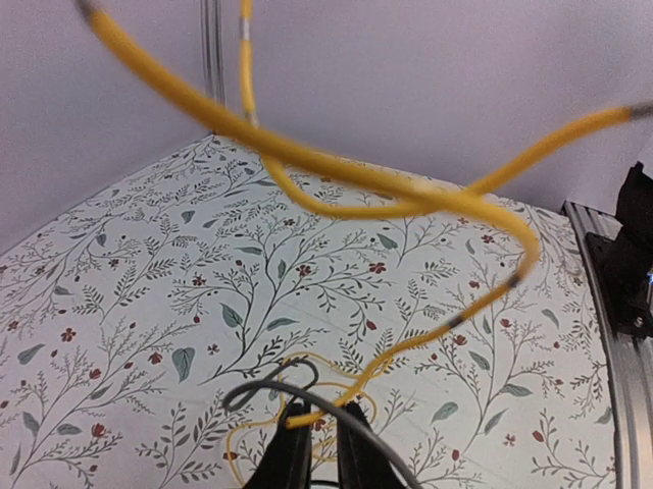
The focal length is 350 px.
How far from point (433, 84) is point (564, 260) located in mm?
344

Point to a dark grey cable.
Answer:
[260, 389]

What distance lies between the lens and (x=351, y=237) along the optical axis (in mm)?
399

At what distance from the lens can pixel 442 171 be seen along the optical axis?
59.0 centimetres

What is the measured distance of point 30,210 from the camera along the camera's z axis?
0.395 m

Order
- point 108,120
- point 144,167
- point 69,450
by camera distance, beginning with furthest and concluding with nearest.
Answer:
point 144,167, point 108,120, point 69,450

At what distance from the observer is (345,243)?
1.277 ft

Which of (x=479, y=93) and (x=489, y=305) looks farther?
(x=479, y=93)

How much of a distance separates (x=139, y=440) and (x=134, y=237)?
260 mm

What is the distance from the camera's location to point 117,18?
1.392ft

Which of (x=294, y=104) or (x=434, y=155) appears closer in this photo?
(x=434, y=155)

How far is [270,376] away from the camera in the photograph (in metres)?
0.246

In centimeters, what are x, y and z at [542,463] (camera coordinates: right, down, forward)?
(15.6, 15.9, 17.9)

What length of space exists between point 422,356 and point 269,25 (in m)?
0.618

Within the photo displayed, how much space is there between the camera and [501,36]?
0.429 metres

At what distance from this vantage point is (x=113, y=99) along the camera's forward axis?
48.2 cm

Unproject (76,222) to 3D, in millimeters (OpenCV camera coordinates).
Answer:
(-350, -24, 407)

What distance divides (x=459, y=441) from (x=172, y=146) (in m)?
0.683
